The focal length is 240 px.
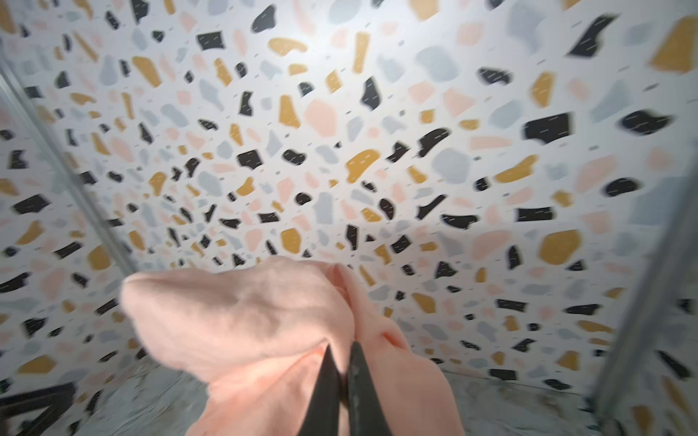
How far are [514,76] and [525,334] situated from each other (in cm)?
45.1

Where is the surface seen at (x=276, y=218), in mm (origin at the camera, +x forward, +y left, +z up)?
(540, 147, -5)

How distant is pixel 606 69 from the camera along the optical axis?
29.7 cm

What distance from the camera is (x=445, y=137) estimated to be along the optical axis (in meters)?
0.379

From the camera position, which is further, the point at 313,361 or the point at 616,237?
the point at 616,237

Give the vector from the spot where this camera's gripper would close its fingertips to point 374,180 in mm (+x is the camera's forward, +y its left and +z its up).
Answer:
(348, -56, 110)

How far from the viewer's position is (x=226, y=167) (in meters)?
0.518

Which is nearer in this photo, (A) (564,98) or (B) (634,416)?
(A) (564,98)

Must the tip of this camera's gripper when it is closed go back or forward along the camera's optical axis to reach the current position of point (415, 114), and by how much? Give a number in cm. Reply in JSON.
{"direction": "forward", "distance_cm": 28.4}

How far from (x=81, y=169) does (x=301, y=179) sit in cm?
61.4

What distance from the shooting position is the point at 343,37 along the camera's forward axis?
1.186 feet

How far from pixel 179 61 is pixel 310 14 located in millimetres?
262

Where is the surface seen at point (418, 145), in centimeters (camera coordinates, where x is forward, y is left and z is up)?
(39.6, -12.1, 10.6)

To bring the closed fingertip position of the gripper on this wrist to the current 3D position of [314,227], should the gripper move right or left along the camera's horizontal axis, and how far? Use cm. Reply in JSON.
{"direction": "left", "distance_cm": 6.2}

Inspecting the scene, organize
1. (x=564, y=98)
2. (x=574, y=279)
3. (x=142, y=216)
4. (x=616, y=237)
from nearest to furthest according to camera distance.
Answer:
(x=564, y=98) → (x=616, y=237) → (x=574, y=279) → (x=142, y=216)

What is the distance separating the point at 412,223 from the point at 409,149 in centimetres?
12.9

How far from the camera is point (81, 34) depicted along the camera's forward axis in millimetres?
467

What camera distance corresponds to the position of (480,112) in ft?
1.158

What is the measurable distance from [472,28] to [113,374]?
1160 millimetres

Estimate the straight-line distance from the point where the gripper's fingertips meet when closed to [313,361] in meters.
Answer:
0.021

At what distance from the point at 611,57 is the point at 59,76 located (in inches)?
37.57

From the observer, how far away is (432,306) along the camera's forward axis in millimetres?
528

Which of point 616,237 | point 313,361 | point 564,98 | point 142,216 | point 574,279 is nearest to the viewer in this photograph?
point 313,361

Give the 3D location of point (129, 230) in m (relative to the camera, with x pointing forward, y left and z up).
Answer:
(0.695, 0.606, -0.040)

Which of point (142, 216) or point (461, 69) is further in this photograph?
point (142, 216)

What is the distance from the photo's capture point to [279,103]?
43.1 cm

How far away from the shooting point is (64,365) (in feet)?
2.076
